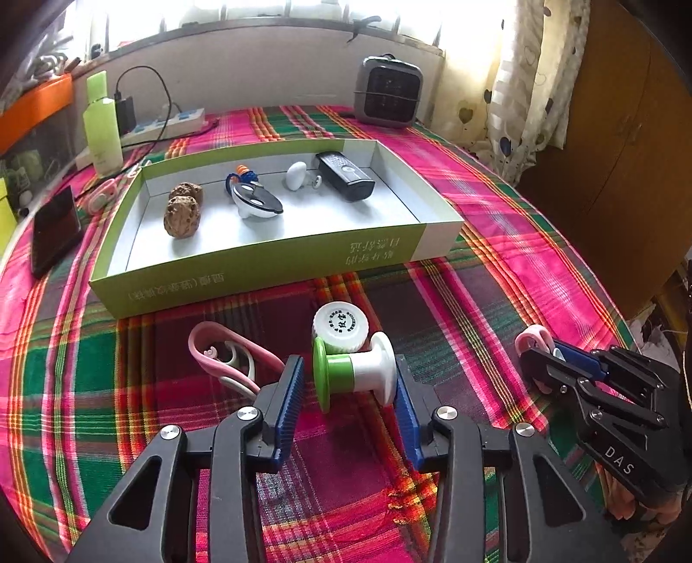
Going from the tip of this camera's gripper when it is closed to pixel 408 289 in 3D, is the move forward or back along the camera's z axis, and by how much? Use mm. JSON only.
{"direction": "forward", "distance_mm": 41}

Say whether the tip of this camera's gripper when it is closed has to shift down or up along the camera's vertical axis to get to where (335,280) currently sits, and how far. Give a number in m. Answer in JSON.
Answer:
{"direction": "up", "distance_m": 0.043}

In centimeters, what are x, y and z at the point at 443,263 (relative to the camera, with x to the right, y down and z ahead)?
(7.4, -2.4, 19.2)

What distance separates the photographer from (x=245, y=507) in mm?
42

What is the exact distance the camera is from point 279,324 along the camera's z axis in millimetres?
142

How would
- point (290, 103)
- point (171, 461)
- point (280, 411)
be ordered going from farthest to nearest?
point (290, 103), point (280, 411), point (171, 461)

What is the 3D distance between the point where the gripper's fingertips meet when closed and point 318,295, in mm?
46

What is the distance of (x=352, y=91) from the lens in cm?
52.3

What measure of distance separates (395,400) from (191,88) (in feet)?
2.17

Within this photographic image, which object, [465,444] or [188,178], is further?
[188,178]

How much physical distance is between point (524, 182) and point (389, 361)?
109.9cm

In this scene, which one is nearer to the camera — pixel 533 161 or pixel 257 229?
pixel 257 229

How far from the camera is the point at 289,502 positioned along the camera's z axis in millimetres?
87

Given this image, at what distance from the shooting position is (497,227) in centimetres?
24.6

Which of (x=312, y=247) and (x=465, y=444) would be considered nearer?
(x=465, y=444)

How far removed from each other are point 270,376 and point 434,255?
0.462 ft

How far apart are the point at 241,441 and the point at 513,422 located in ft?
0.47

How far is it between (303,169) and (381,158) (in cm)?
9.0

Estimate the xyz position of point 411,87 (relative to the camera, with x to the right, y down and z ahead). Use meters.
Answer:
(0.115, -0.359, 0.350)

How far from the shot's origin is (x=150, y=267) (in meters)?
0.11

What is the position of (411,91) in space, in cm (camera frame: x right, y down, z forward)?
(11.5, -35.4, 35.5)

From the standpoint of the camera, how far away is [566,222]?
2.403 feet

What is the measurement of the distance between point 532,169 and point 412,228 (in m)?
1.02

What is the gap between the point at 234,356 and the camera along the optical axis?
111 millimetres

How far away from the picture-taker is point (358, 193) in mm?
211

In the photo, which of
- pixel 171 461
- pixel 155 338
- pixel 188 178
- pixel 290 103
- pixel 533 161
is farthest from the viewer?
pixel 533 161

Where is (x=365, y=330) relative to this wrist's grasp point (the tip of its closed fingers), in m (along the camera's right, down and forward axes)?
(0.010, -0.017, -0.004)
